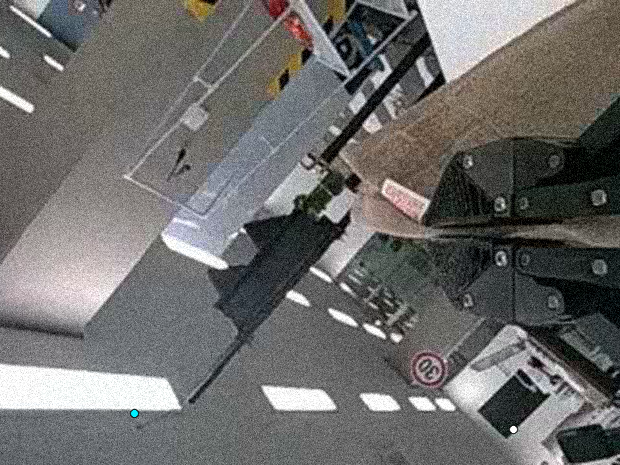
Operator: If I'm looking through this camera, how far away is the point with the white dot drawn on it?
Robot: Along the camera's viewing axis, the point with the white dot drawn on it is 7.86 metres out.
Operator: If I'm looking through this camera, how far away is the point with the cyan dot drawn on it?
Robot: The point with the cyan dot drawn on it appears at a camera distance of 2.48 metres.
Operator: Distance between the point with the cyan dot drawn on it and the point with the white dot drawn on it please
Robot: The distance from the point with the cyan dot drawn on it to the point with the white dot drawn on it is 7.64 metres.
